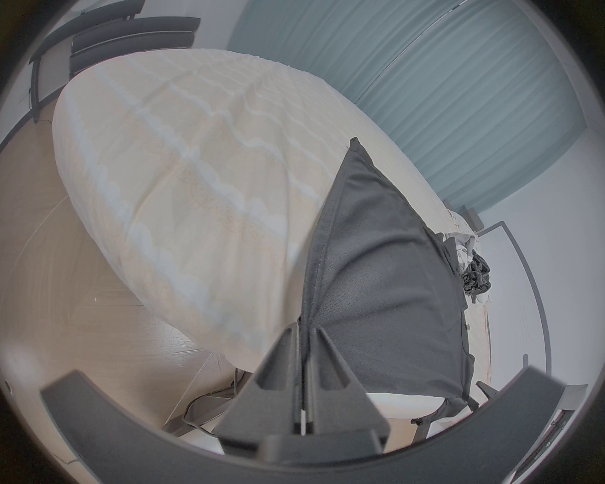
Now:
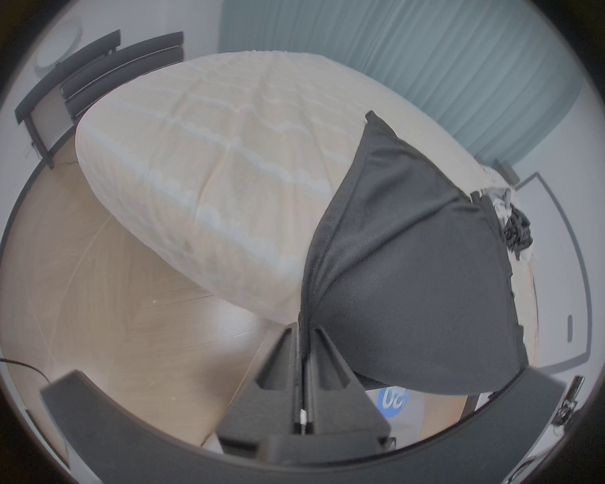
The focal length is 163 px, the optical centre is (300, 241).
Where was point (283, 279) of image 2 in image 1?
[214, 327]
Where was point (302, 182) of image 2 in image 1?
[256, 213]
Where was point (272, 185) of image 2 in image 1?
[219, 212]
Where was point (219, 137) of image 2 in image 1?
[179, 141]
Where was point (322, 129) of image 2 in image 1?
[297, 154]
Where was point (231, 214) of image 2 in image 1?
[164, 241]
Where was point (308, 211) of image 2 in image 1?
[255, 251]
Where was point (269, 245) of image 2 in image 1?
[201, 287]
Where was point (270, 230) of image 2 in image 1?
[205, 269]
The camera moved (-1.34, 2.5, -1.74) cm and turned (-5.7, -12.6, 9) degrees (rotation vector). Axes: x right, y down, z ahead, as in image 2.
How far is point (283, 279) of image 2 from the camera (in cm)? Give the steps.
Match in image 1: (214, 327)
Lens distortion: too large to triangulate
Estimated depth ~ 12.9 cm
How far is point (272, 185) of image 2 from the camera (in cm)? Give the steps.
Match in image 1: (219, 212)
Lens distortion: too large to triangulate
Estimated depth ~ 14.4 cm
